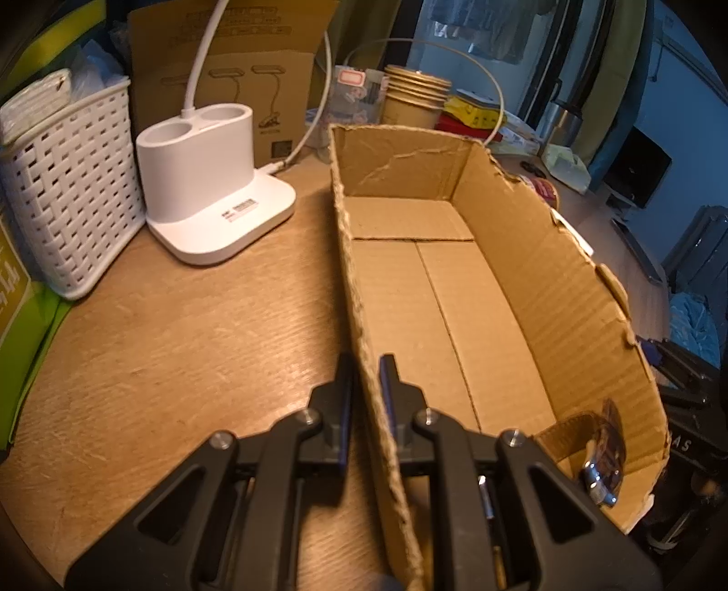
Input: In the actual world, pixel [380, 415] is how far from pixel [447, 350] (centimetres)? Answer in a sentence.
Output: The direct distance between pixel [380, 415] and pixel [447, 350] works out to 8.4 cm.
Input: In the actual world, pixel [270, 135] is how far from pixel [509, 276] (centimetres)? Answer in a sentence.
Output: The direct distance between pixel [270, 135] and pixel [509, 276] works out to 23.5 cm.
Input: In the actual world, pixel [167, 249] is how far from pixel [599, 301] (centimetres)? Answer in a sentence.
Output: The direct distance between pixel [167, 249] and pixel [599, 301] works out to 26.4 cm.
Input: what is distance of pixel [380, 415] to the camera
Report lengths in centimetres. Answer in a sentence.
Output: In this image, the depth of pixel [380, 415] is roughly 7.3 cm.
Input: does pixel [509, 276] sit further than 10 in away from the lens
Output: No
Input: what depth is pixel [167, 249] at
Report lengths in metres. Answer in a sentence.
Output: Pixel [167, 249] sits 0.156 m from the camera.
